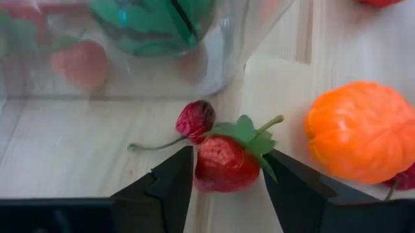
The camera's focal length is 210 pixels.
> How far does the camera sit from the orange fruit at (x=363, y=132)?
about 9.5 cm
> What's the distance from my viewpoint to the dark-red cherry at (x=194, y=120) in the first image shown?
about 11.1 cm
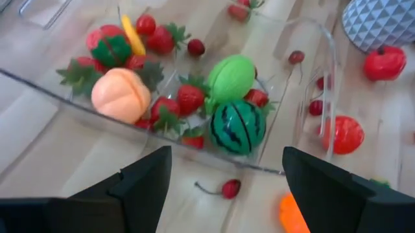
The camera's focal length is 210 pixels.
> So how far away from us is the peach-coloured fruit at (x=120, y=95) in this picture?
about 19.2 cm
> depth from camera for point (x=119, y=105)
about 19.1 cm
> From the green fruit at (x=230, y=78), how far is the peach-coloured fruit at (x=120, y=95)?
about 11.8 cm
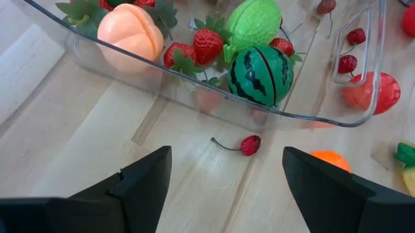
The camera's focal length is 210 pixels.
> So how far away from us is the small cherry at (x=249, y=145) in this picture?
about 21.2 cm
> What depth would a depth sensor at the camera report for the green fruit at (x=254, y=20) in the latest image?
about 20.7 cm
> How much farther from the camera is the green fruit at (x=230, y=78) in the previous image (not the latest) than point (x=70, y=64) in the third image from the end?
11.3 cm
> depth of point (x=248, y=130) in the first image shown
about 9.9 cm
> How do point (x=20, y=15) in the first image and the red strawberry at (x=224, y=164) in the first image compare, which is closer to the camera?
the red strawberry at (x=224, y=164) in the first image
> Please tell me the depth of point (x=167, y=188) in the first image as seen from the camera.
about 6.3 cm
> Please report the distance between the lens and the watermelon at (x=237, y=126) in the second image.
about 20.3 cm
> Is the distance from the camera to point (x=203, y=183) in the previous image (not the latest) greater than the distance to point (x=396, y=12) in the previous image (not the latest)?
no
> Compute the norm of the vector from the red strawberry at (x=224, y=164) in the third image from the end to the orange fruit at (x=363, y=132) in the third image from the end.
about 6.5 cm
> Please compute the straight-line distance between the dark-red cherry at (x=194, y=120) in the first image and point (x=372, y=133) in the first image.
about 8.3 cm
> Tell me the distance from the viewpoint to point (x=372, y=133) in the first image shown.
about 9.4 cm
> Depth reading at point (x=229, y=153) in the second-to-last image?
about 21.8 cm
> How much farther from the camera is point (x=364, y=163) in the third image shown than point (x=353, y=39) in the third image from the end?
11.5 cm
